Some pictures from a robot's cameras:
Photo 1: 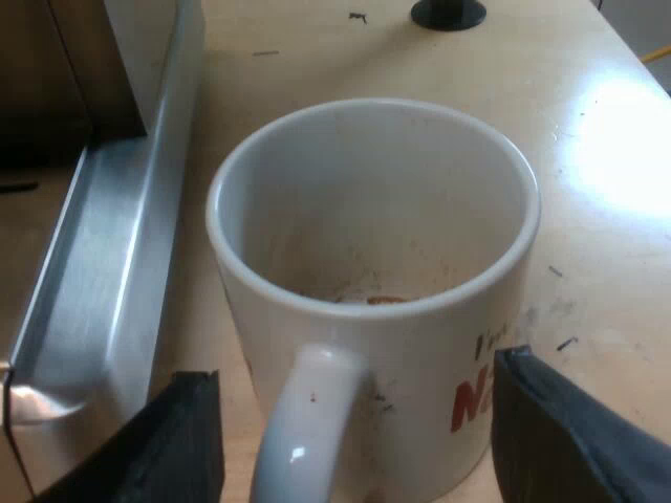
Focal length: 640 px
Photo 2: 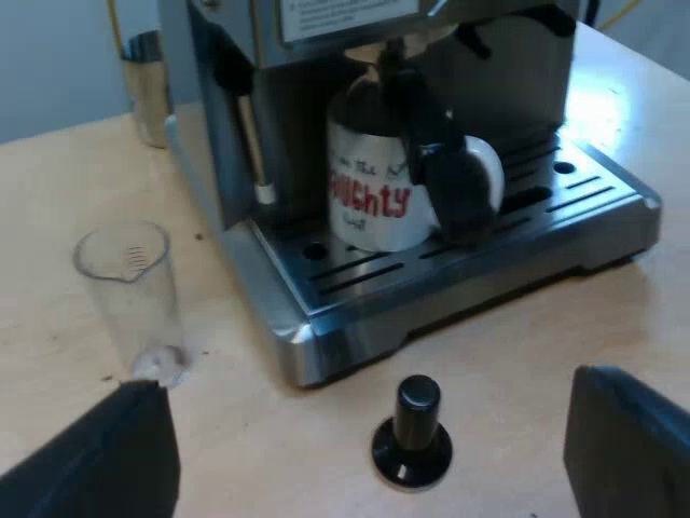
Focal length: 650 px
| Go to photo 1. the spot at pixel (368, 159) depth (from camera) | 0.198 meters |
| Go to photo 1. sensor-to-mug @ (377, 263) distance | 0.231 meters |
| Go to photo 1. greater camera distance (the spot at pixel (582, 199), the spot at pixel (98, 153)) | the spot at pixel (582, 199) |
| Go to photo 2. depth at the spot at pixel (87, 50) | 0.721 meters |
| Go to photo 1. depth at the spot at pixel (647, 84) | 0.371 meters |
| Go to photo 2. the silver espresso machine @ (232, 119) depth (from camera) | 0.431 meters |
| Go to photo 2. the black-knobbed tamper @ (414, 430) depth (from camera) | 0.365 meters |
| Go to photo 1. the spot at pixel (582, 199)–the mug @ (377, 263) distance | 0.126 meters |
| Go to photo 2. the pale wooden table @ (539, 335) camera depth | 0.475 meters |
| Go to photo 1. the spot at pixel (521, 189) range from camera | 0.161 meters |
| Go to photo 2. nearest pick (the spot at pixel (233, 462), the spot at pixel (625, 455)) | the spot at pixel (625, 455) |
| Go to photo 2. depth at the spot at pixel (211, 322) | 0.482 meters |
